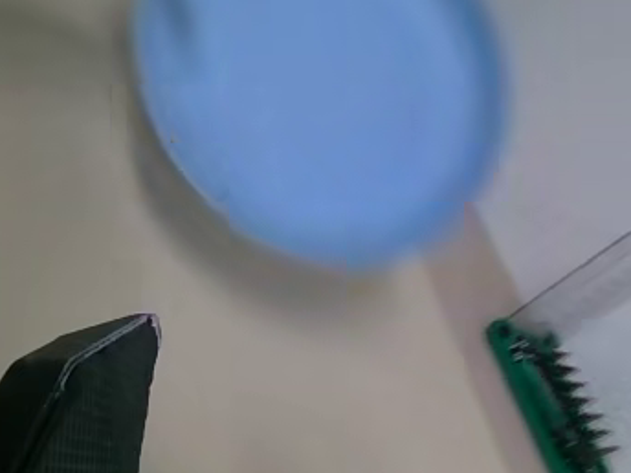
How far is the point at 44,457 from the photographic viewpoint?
0.064 m

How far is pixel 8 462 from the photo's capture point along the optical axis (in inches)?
2.43

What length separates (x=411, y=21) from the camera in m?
0.407

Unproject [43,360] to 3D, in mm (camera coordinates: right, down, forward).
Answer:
(-28, 13, 75)

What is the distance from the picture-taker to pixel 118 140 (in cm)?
36.9

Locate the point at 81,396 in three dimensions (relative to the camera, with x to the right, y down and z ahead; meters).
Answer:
(-0.024, 0.016, 0.073)

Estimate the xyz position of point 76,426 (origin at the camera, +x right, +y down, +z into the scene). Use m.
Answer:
(-0.023, 0.019, 0.071)

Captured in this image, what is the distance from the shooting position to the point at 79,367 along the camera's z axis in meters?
0.075

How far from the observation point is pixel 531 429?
1.909ft

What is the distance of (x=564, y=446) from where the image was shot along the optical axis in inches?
22.86

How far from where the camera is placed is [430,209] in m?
0.390

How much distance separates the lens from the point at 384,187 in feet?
1.270
